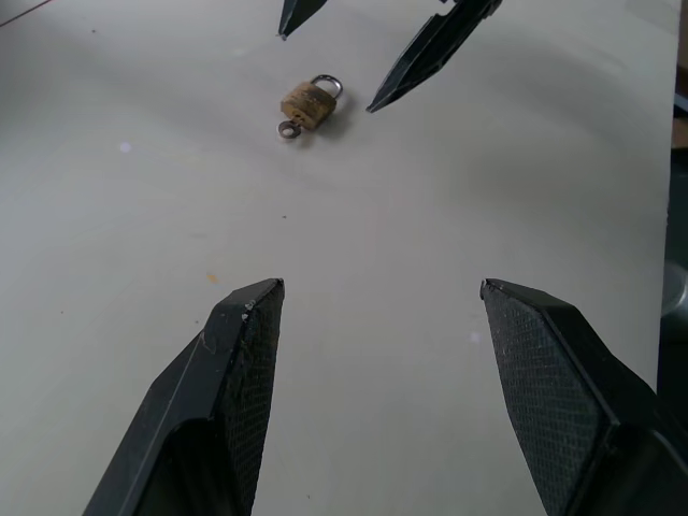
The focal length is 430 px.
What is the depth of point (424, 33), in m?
0.198
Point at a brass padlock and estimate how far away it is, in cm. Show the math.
Position in the image: (309, 104)
Opposite edges: (294, 90), (322, 121)
Size in the image = √((322 - 294)² + (121 - 90)²) = 42 px
Physical size ≈ 2.4 cm
Distance from the camera = focal length · physical size / size in the image = 430 · 2.4 / 42 = 24.6 cm
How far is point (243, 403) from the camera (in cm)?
6.9
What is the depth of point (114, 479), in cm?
5.6
